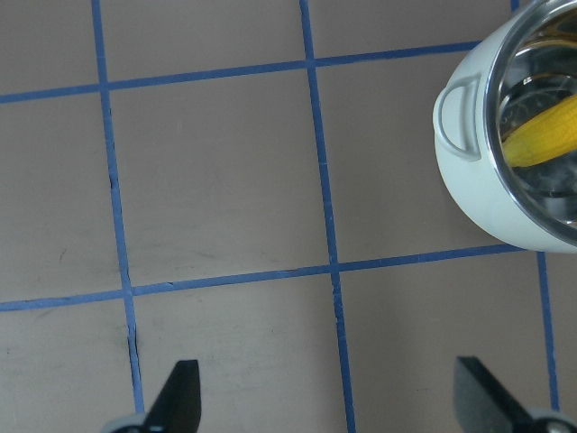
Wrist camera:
the corn located at x=544, y=139 distance from fingertips: 34.8 centimeters
